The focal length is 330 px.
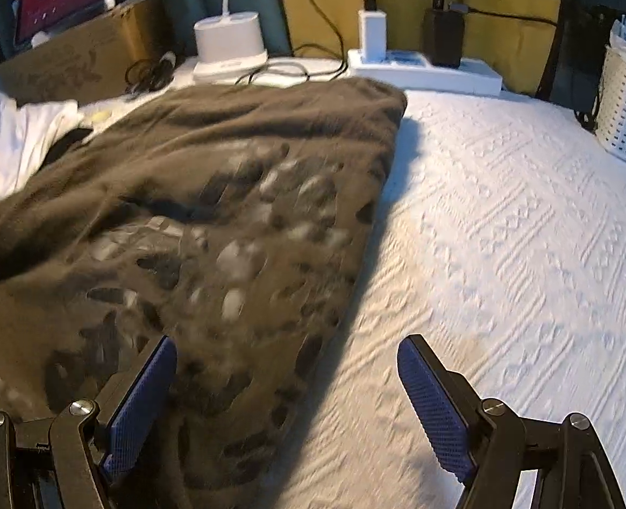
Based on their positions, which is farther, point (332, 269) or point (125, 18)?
point (125, 18)

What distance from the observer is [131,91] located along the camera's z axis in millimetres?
356

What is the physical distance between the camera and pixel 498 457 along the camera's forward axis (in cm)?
5.5

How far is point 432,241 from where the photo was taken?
0.195m

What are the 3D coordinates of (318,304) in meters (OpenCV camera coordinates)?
(0.003, 0.024, 0.156)

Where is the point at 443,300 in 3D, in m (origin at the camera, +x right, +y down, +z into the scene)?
(0.071, 0.025, 0.169)

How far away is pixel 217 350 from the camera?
13.2 centimetres

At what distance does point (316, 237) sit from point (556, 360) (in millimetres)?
153

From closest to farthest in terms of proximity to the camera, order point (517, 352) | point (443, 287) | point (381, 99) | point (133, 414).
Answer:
point (133, 414)
point (517, 352)
point (443, 287)
point (381, 99)

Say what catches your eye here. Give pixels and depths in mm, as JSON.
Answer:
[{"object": "bed", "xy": [532, 260], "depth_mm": 180}, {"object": "white power strip", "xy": [425, 69], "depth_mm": 316}]

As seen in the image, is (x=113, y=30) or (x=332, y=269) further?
(x=113, y=30)

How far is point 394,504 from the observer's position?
10.9cm

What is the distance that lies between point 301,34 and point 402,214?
34.8 cm

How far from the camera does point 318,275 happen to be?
0.163m

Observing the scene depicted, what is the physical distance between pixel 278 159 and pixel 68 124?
298 millimetres

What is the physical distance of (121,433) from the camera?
64 mm

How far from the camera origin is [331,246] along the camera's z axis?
174mm

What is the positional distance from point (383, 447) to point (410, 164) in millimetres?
198
